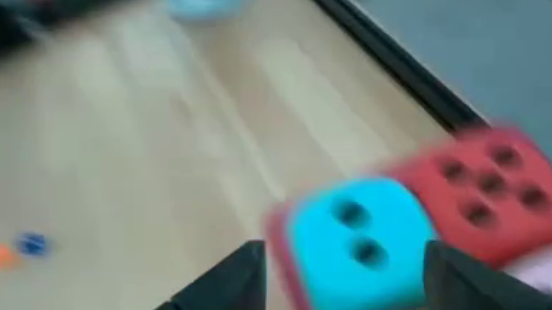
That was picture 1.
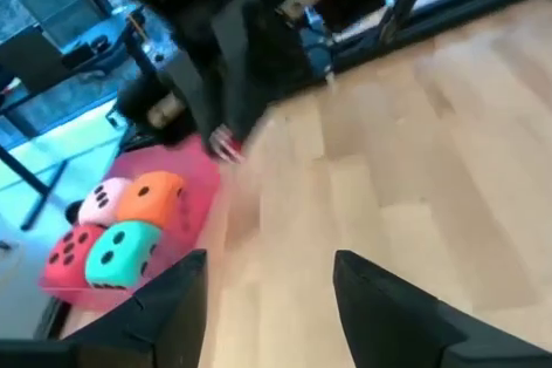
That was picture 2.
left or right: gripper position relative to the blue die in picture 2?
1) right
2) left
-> 1
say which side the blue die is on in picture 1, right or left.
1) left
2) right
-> 2
